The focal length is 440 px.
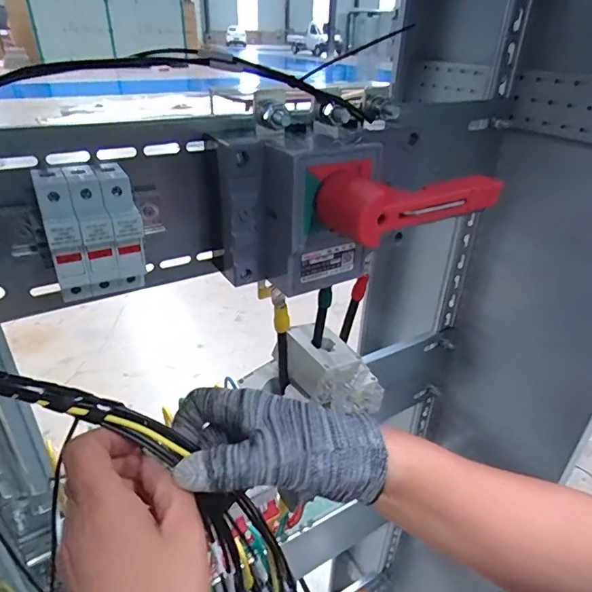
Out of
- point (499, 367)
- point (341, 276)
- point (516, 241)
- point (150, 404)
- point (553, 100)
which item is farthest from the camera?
point (150, 404)

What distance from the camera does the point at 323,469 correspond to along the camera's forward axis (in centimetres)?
25.8

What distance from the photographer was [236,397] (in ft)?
0.957

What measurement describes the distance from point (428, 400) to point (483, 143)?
0.397 m

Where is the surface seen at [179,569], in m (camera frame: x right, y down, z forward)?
(-0.058, 0.137, 0.223)

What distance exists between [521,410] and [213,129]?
0.582m

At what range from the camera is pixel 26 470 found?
0.383 meters

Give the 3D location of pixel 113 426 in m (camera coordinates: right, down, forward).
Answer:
(-0.110, 0.079, 0.268)

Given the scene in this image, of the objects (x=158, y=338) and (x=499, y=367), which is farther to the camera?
(x=158, y=338)

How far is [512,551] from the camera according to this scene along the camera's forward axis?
287 millimetres

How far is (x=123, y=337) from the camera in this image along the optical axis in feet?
6.997

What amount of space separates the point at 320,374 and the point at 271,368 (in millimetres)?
66

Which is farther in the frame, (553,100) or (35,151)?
(553,100)

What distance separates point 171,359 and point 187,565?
2.014 m

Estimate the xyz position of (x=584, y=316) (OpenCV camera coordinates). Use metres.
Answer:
(0.370, 0.026, 0.571)

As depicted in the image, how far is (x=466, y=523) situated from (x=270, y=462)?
13.9 centimetres

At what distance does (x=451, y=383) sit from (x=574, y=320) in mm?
186

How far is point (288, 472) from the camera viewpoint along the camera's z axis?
25.3 cm

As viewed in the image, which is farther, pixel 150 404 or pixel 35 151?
pixel 150 404

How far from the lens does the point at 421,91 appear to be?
1.884ft

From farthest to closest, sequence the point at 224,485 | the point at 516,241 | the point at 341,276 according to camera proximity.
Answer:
the point at 516,241, the point at 341,276, the point at 224,485

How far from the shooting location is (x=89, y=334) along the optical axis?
2095mm

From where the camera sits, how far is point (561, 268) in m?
0.539
